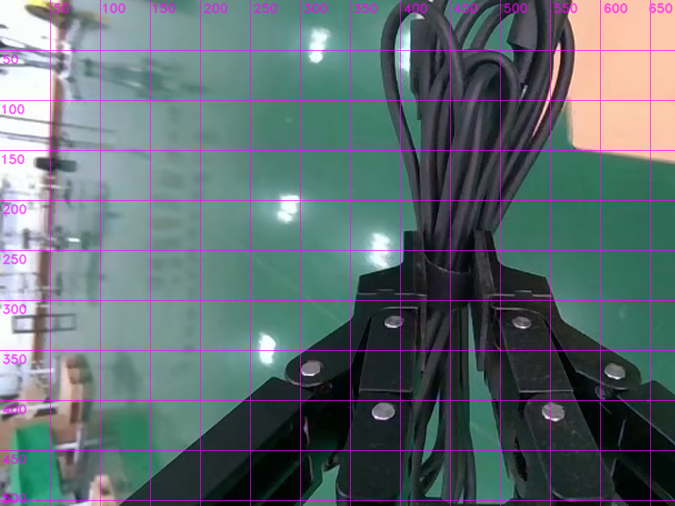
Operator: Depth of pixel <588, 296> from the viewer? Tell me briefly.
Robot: Roughly 0.486 meters.
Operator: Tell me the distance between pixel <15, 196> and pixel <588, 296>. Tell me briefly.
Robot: Straight line: 3.821 meters.
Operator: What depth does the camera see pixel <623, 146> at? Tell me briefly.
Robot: About 0.420 meters from the camera.
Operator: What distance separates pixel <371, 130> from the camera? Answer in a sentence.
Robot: It's 0.751 meters away.
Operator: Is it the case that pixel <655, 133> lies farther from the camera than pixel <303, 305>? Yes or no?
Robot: no
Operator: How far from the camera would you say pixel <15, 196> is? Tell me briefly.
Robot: Looks like 3.636 meters.
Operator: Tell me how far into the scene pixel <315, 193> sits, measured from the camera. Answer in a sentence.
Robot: The depth is 0.884 meters.
